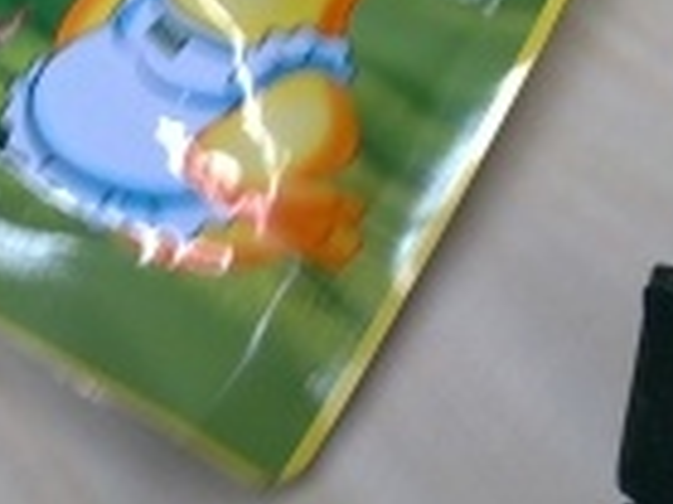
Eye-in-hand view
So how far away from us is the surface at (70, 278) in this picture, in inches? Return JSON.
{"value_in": 6.1}
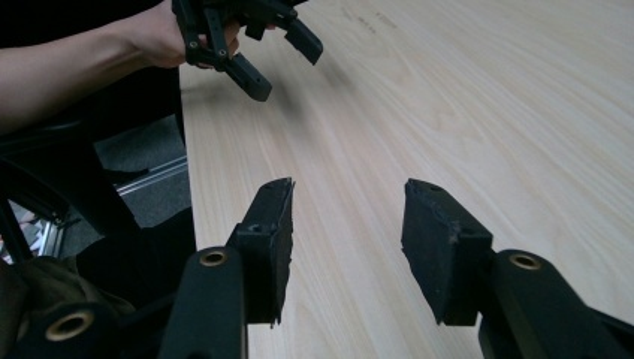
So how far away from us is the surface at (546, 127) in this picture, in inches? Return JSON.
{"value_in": 10.5}
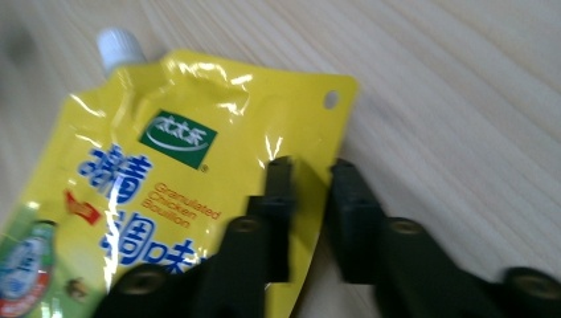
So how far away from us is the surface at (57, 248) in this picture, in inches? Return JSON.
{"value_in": 4.9}
